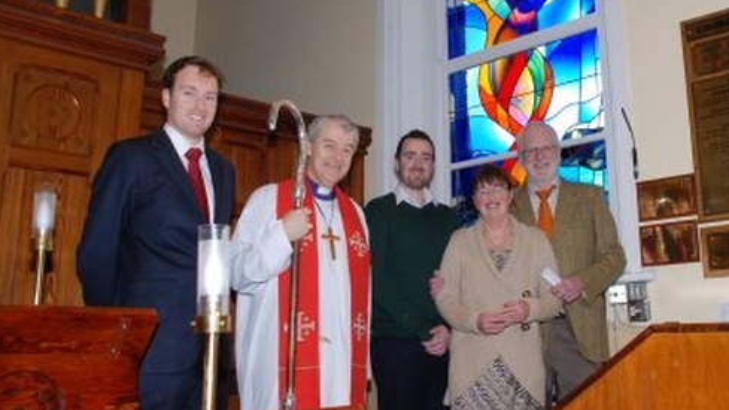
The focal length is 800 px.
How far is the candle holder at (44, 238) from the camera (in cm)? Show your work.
Endpoints: (46, 184), (39, 305)
Real span ≈ 33.4 cm
Span in the image = sqrt((46 - 39)^2 + (305 - 184)^2) = 121 px
Distance = focal length * real span / span in the image = 800 * 33.4 / 121 = 220.8 cm
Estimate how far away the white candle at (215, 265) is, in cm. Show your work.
Endpoints: (213, 239), (213, 297)
Real span ≈ 10.5 cm
Span in the image = 297 - 239 = 58 px
Distance = focal length * real span / span in the image = 800 * 10.5 / 58 = 144.8 cm
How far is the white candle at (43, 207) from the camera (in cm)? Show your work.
Endpoints: (46, 187), (43, 234)
Real span ≈ 13.0 cm
Span in the image = sqrt((46 - 43)^2 + (234 - 187)^2) = 47 px
Distance = focal length * real span / span in the image = 800 * 13.0 / 47 = 221.3 cm
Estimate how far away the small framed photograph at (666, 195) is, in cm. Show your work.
Endpoints: (637, 201), (696, 193)
Real span ≈ 23.7 cm
Span in the image = sqrt((696 - 637)^2 + (201 - 193)^2) = 60 px
Distance = focal length * real span / span in the image = 800 * 23.7 / 60 = 316.0 cm
